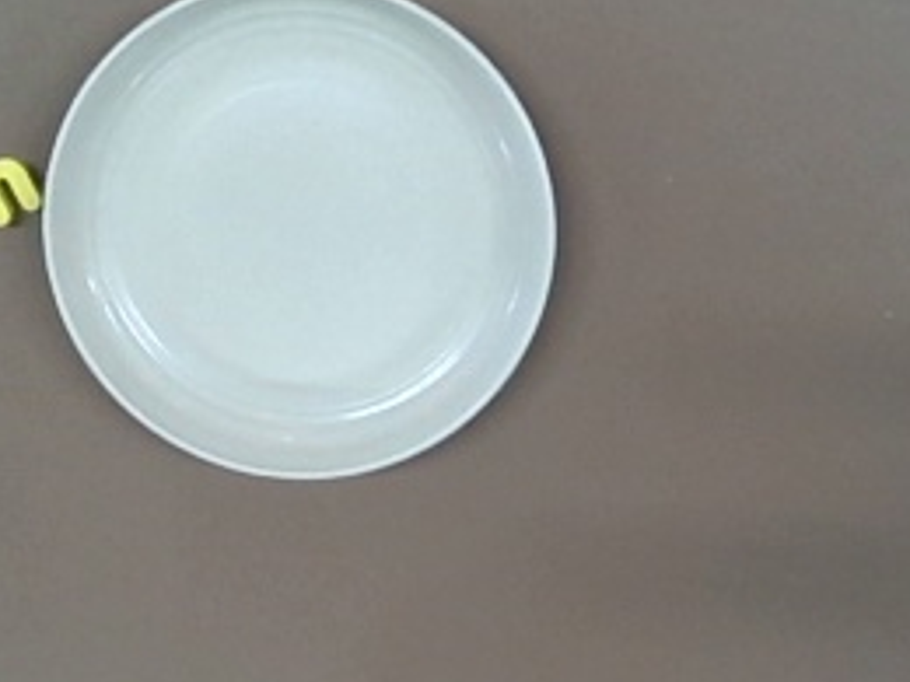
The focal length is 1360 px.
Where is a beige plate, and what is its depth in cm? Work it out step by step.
Pixel: (299, 229)
Endpoints: (43, 225), (554, 225)
Size in pixels = 554 - 43 = 511 px
Real size ≈ 20.1 cm
Depth = focal length × real size / size in pixels = 1360 × 20.1 / 511 = 53.5 cm
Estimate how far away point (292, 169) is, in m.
0.540
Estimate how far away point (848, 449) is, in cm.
57.8
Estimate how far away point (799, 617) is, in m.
0.601
